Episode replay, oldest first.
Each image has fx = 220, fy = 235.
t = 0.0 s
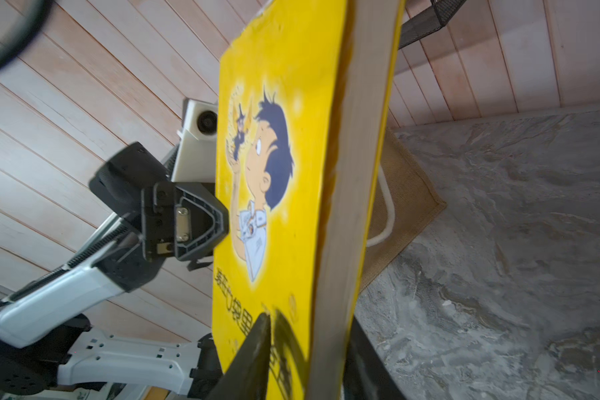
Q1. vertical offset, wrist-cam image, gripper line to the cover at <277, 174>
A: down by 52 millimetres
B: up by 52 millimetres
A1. B

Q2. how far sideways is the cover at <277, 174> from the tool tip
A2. left by 14 millimetres

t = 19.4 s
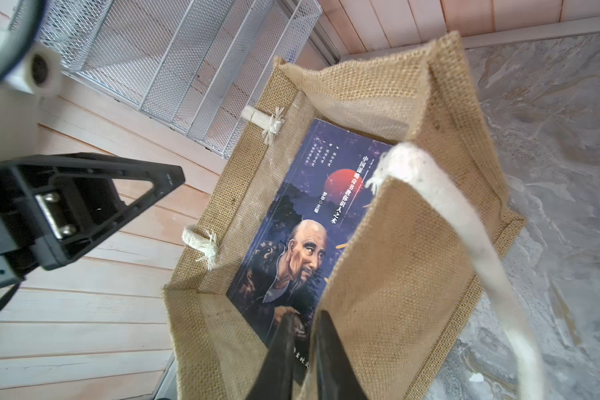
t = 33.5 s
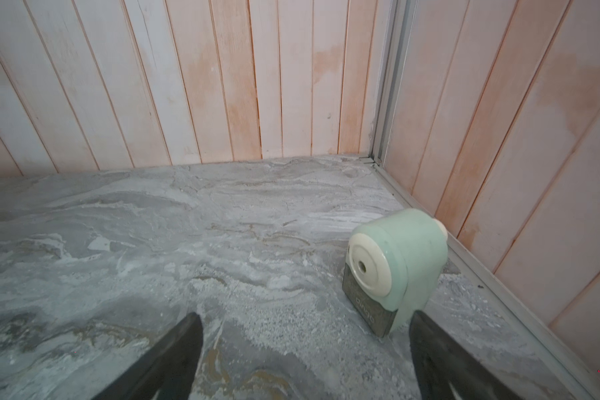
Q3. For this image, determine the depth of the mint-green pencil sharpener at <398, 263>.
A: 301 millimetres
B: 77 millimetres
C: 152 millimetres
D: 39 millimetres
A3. C

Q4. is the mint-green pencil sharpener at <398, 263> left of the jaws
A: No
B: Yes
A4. A

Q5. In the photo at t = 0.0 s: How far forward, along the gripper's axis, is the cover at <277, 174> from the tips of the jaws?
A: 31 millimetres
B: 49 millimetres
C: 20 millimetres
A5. A

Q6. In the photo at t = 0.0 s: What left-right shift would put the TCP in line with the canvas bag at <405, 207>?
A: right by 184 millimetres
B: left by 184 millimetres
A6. A

